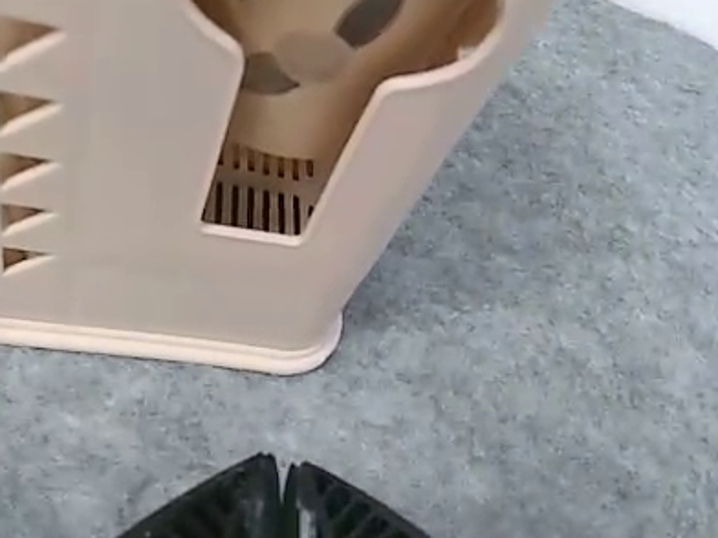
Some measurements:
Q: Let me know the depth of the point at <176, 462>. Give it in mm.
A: The point at <176, 462> lies at roughly 192 millimeters from the camera.
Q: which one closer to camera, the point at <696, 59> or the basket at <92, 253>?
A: Comparing the point at <696, 59> and the basket at <92, 253>, the smaller distance from the camera belongs to the basket at <92, 253>.
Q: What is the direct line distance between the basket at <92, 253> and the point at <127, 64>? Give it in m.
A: Straight-line distance, the basket at <92, 253> to the point at <127, 64>: 0.057 meters.
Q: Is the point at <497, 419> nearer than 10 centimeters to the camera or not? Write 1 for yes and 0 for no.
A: 0
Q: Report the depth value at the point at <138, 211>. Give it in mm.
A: The point at <138, 211> appears at a camera distance of 169 millimeters.
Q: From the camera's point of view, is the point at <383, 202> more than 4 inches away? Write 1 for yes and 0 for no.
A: 1
